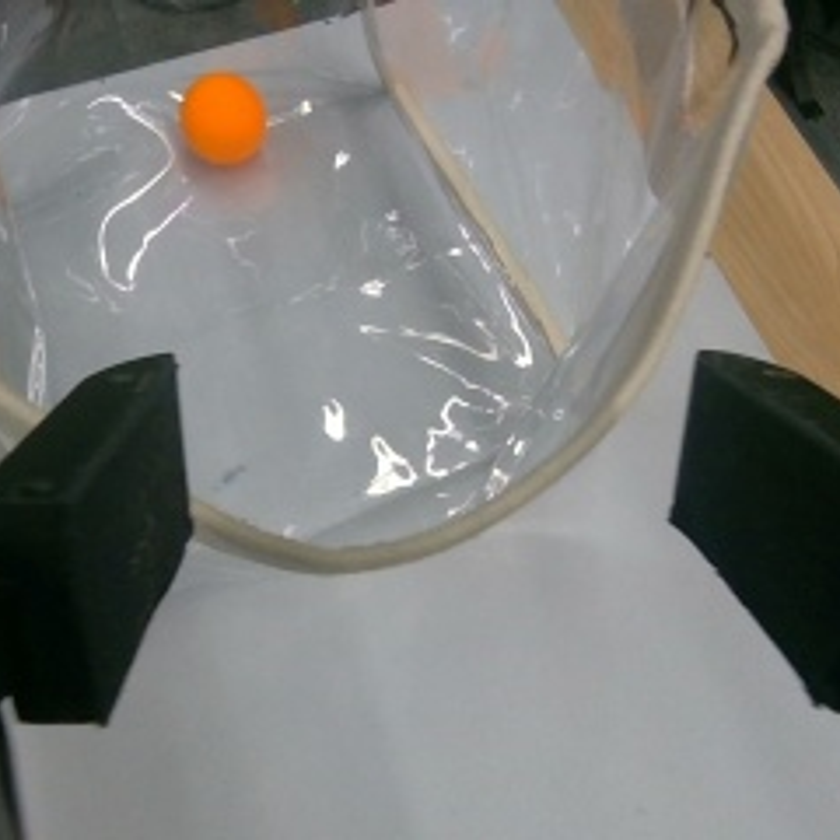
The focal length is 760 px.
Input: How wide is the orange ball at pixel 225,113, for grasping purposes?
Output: 0.039 m.
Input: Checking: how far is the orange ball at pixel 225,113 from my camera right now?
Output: 0.353 m.
